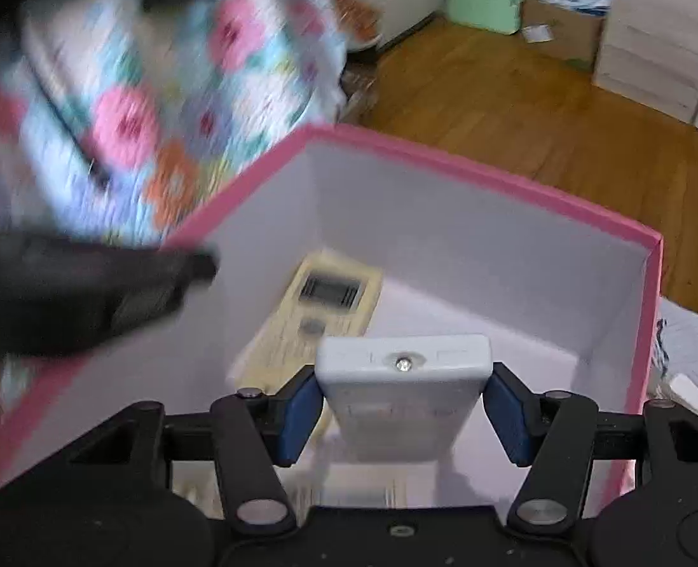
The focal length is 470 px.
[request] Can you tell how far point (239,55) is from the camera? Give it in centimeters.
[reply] 92.6
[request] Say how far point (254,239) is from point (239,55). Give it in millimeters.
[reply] 836
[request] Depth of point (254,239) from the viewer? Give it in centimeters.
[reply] 25.8
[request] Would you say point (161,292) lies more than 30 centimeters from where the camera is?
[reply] Nope
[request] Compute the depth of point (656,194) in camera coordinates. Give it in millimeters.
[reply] 1233
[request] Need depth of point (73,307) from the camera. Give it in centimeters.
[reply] 9.3
